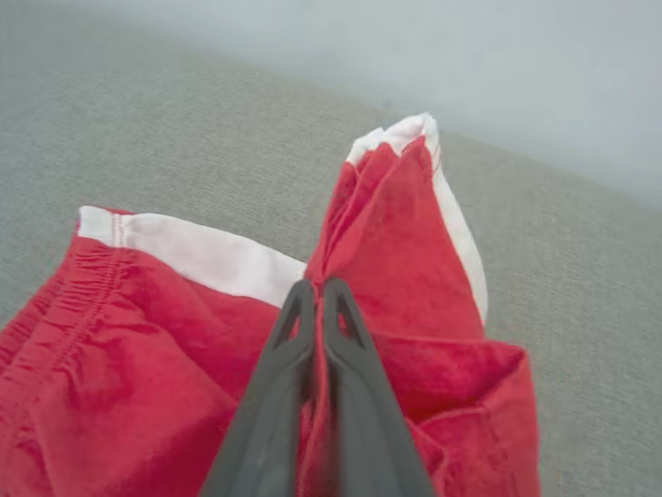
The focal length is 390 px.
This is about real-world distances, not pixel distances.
(1) Now find how far the spot at pixel (543, 239) is from the spot at pixel (562, 76). Answer in a sentence.
Solution: The segment joining the spot at pixel (562, 76) and the spot at pixel (543, 239) has a length of 217 mm.
(2) Camera-to-elastic waistband at pixel (58, 321) range? Answer in a sentence.
Solution: From where the picture was taken, the elastic waistband at pixel (58, 321) is about 156 mm away.
(3) Measure the straight-line distance from the spot at pixel (643, 397) to the spot at pixel (623, 142). Answer in a sentence.
Solution: The real-world distance between the spot at pixel (643, 397) and the spot at pixel (623, 142) is approximately 310 mm.
